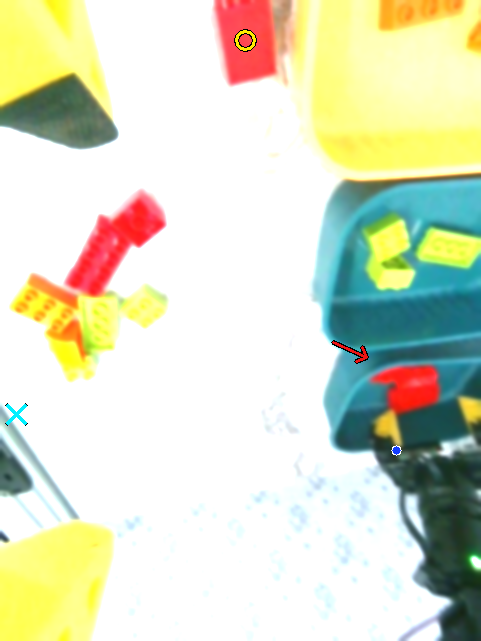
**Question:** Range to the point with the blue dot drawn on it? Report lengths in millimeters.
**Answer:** 430

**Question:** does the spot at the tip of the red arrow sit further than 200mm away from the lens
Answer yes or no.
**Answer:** yes

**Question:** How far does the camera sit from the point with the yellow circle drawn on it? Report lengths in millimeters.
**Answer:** 231

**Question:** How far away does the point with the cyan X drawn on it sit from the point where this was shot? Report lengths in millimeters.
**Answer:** 436

